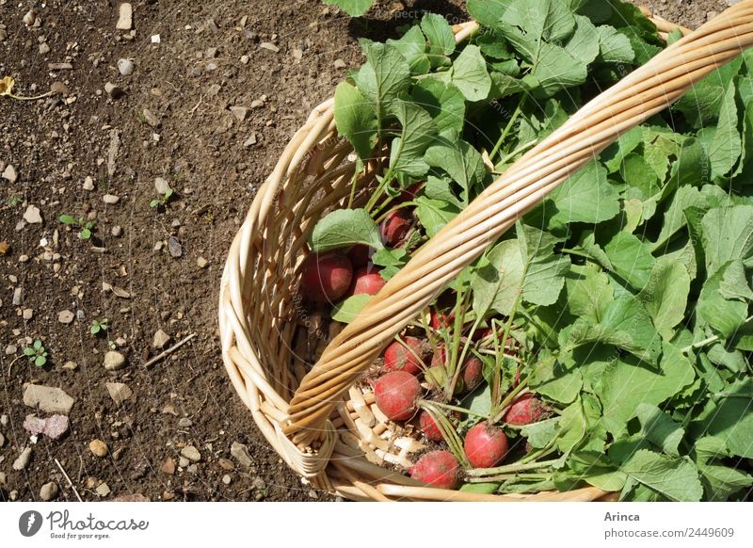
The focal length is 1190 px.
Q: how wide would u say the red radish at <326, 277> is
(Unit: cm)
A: 3.5
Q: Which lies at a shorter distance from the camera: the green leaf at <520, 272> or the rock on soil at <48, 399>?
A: green leaf
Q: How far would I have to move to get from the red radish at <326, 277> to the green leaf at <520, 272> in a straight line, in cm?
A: 14.2
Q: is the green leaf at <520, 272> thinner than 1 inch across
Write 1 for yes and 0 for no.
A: 0
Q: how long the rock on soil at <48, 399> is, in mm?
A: 36
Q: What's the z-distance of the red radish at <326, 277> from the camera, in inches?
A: 31.2
